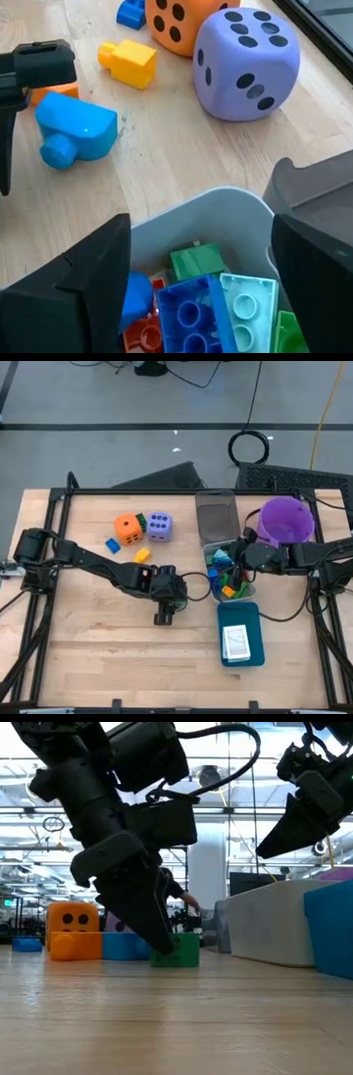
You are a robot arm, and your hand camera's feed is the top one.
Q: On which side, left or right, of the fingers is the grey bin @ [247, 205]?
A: right
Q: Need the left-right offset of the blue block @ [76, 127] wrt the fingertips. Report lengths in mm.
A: 87 mm left
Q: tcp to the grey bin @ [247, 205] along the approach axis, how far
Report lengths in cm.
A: about 7.7 cm
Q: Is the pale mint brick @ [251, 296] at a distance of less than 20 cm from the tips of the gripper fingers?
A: yes
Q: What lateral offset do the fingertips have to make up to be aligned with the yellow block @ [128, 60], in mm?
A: 53 mm left
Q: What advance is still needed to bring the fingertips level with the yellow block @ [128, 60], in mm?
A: about 240 mm
